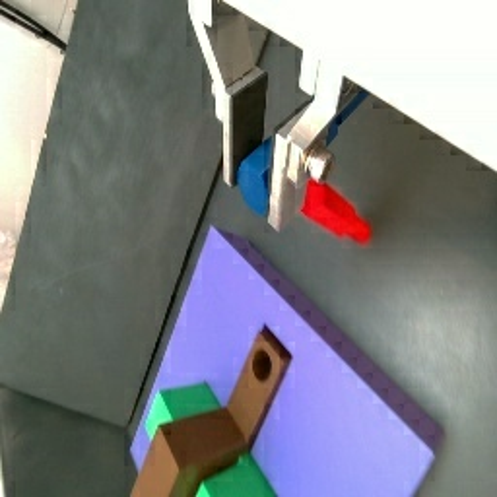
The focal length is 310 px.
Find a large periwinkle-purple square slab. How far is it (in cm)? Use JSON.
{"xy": [336, 424], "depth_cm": 21.3}
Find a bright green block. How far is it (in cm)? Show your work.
Pixel: (173, 404)
Edge pixels: (147, 419), (210, 389)
Apparent span = √((210 − 147)² + (419 − 389)²) = 70 px
True span ≈ 5.9 cm
Depth = focal length × true span / apparent span = 310 × 5.9 / 70 = 26.1 cm
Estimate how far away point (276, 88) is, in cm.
35.3
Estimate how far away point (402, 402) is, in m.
0.21
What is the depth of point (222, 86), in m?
0.13
